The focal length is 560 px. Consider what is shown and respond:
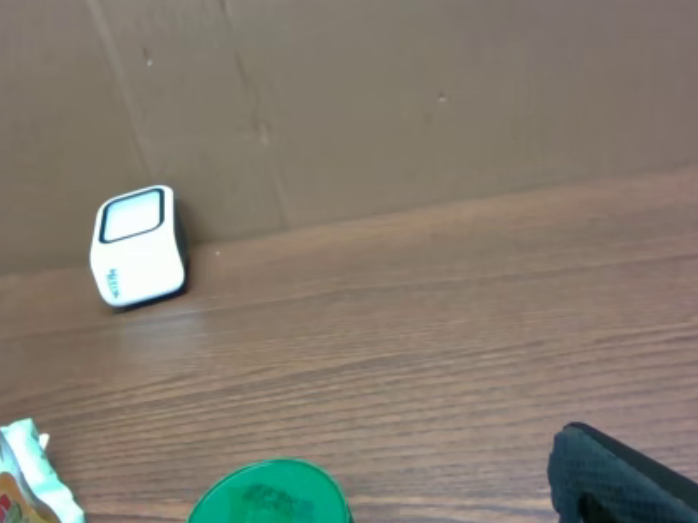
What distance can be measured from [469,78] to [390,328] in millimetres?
276

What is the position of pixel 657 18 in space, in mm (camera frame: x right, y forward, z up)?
(275, 524, 219)

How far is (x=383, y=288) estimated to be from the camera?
495 mm

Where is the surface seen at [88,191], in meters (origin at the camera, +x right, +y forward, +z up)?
(-0.327, 0.662, 0.088)

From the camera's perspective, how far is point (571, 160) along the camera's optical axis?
0.594 meters

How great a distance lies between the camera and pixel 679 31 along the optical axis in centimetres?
52.9

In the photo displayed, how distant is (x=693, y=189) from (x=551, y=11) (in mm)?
208

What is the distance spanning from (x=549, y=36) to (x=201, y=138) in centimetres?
36.9

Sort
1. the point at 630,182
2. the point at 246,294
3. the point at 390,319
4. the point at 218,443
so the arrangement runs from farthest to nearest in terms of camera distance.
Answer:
the point at 630,182, the point at 246,294, the point at 390,319, the point at 218,443

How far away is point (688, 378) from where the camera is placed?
34.3cm

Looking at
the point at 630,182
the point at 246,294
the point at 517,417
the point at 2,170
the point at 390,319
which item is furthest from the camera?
the point at 2,170

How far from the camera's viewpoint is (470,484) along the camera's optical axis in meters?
0.305

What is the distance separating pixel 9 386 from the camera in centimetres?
47.6

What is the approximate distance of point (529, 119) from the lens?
0.576 meters

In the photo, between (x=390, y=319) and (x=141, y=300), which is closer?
(x=390, y=319)

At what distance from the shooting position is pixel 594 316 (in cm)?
40.7

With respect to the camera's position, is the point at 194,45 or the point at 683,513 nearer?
the point at 683,513

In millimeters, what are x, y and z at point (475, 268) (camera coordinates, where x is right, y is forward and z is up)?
(107, 497, -6)

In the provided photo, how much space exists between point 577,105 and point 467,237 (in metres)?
0.171

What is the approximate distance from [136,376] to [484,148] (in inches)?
16.09

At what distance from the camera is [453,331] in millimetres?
424

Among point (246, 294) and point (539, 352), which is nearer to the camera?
point (539, 352)

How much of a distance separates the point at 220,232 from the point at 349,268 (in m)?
0.208
